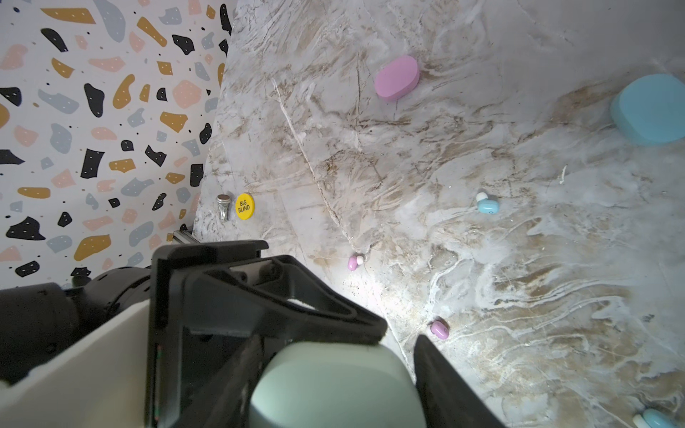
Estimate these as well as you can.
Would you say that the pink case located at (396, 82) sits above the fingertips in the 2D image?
yep
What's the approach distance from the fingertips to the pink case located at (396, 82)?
0.298 m
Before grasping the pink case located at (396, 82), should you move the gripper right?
yep
